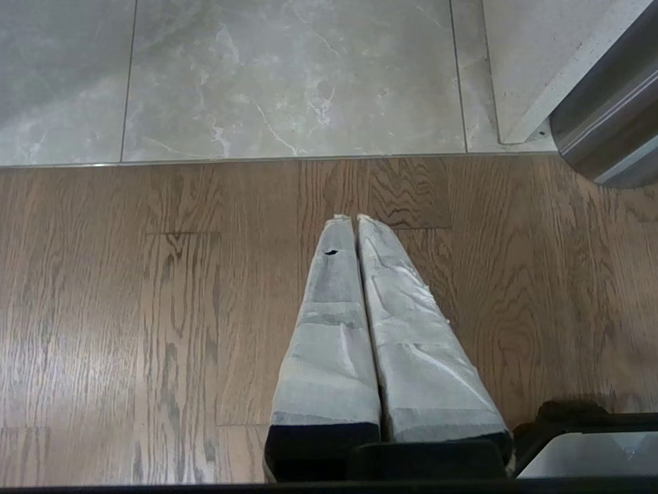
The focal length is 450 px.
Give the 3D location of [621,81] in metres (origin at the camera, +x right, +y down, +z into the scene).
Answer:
(0.402, -0.228, 0.625)

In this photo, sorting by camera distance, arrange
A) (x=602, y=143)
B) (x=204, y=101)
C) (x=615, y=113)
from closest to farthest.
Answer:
(x=615, y=113) < (x=602, y=143) < (x=204, y=101)

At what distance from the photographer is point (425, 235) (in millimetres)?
750

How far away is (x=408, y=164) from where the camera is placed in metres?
0.782

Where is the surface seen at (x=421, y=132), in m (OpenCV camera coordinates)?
(0.163, -0.203, 0.797)

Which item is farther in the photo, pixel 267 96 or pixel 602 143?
pixel 267 96

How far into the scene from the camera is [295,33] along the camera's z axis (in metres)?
0.848

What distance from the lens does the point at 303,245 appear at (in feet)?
2.436

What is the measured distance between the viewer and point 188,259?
73.2 cm

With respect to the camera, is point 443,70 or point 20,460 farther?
point 443,70

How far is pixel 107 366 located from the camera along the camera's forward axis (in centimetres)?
68.7

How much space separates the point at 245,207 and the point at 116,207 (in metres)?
0.222

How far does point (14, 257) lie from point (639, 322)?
102.9 centimetres

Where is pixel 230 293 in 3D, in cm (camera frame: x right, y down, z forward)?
(-16.0, 7.5, 72.0)

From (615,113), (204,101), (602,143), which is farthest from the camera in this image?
(204,101)

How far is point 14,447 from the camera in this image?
2.159 ft

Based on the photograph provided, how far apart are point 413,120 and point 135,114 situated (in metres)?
0.502

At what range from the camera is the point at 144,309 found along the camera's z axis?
0.710 metres

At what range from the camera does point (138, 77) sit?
32.29 inches

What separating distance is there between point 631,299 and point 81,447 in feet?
2.938

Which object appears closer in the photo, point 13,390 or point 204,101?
point 13,390

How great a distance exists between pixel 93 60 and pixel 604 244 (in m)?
0.971

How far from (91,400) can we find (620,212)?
3.002 ft
